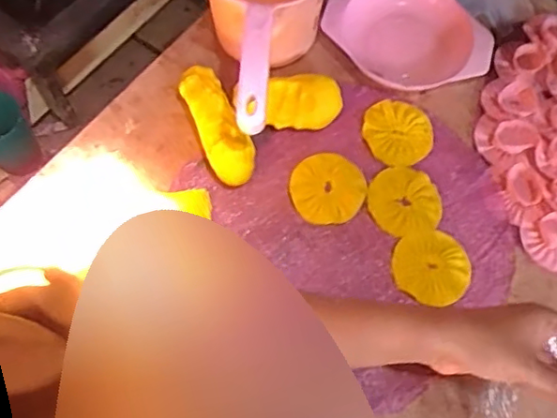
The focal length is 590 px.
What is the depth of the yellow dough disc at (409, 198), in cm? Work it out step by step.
Edge pixels: (366, 202), (442, 202)
Real span ≈ 7.9 cm
Span in pixels = 442 - 366 = 76 px
Depth = focal length · real span / span in pixels = 590 · 7.9 / 76 = 61.3 cm
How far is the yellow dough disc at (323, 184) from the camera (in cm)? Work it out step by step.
Edge pixels: (288, 188), (367, 188)
Real span ≈ 8.1 cm
Span in pixels = 367 - 288 = 79 px
Depth = focal length · real span / span in pixels = 590 · 8.1 / 79 = 60.5 cm
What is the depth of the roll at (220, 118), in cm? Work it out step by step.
Edge pixels: (188, 68), (245, 182)
Real span ≈ 13.4 cm
Span in pixels = √((245 - 188)² + (182 - 68)²) = 127 px
Depth = focal length · real span / span in pixels = 590 · 13.4 / 127 = 62.3 cm
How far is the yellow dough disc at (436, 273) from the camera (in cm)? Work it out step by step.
Edge pixels: (390, 267), (471, 267)
Real span ≈ 8.1 cm
Span in pixels = 471 - 390 = 81 px
Depth = focal length · real span / span in pixels = 590 · 8.1 / 81 = 59.0 cm
